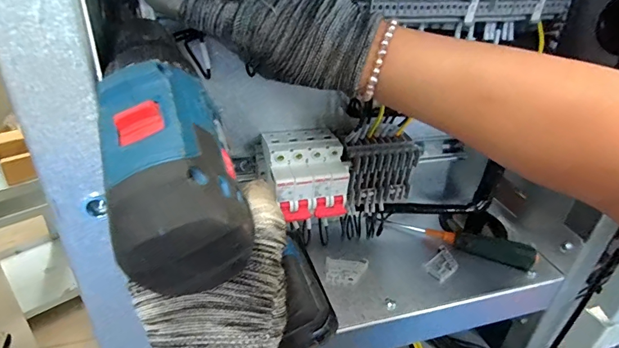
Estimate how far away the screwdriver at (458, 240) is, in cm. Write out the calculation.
Opposite edges: (386, 220), (534, 265)
Physical span across the line of sight ≈ 18.2 cm
Span in pixels = √((534 - 386)² + (265 - 220)²) = 155 px
Focal length ≈ 390 px
Distance = focal length × physical span / span in pixels = 390 × 18.2 / 155 = 45.8 cm
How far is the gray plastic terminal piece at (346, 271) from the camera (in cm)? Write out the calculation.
Opposite edges: (325, 264), (368, 266)
Physical span across the line of sight ≈ 4.6 cm
Span in pixels = √((368 - 325)² + (266 - 264)²) = 43 px
Distance = focal length × physical span / span in pixels = 390 × 4.6 / 43 = 41.7 cm
